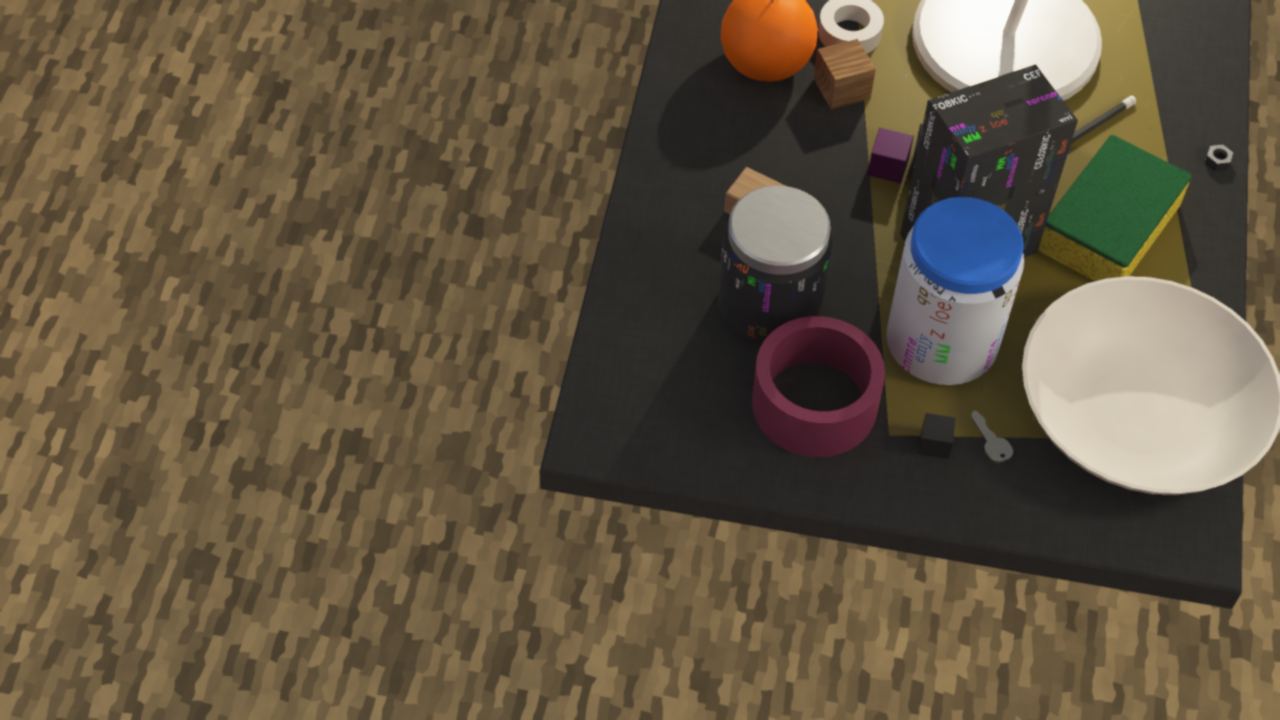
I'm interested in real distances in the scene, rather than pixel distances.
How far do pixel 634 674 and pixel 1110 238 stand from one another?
0.912 metres

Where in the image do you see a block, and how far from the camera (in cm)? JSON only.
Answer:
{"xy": [937, 435], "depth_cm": 143.2}

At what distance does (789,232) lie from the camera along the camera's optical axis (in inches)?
56.45

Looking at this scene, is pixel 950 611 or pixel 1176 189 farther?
pixel 950 611

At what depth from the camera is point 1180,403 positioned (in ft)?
4.835

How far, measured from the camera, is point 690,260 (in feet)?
5.080

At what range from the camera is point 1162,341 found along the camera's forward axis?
4.915 ft

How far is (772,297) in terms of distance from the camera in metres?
1.447

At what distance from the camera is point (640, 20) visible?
109.83 inches

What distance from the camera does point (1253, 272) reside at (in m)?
2.551

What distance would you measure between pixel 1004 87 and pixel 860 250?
0.624ft

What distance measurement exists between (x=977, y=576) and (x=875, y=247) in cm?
83.7

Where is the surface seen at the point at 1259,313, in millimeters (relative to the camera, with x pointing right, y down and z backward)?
(810, -61, -2513)

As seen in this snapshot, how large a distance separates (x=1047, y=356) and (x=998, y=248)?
126mm

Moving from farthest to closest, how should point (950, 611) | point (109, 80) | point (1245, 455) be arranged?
point (109, 80) > point (950, 611) > point (1245, 455)

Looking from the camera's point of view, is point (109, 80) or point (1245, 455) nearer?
point (1245, 455)

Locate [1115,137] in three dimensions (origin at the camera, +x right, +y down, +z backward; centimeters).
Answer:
(39.0, -18.3, -157.8)

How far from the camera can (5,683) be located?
219.2cm
